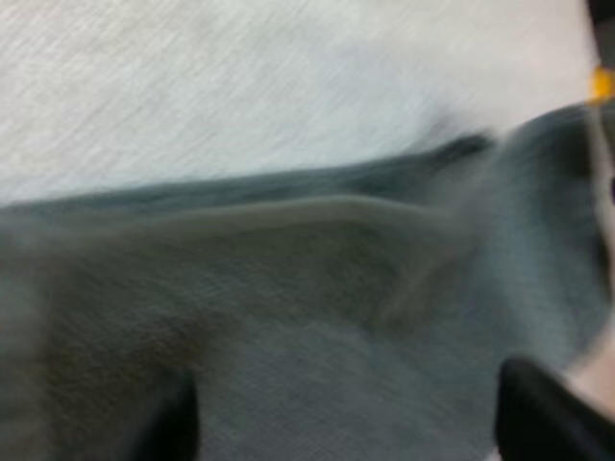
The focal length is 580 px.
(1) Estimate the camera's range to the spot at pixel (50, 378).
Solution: About 14.3cm from the camera.
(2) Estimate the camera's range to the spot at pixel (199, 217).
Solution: About 13.0cm from the camera.
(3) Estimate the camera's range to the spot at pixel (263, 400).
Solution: About 11.9cm from the camera.
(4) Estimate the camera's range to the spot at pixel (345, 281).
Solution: About 14.1cm from the camera.
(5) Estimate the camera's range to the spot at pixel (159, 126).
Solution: About 17.6cm from the camera.
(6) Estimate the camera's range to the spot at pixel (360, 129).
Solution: About 25.2cm from the camera.
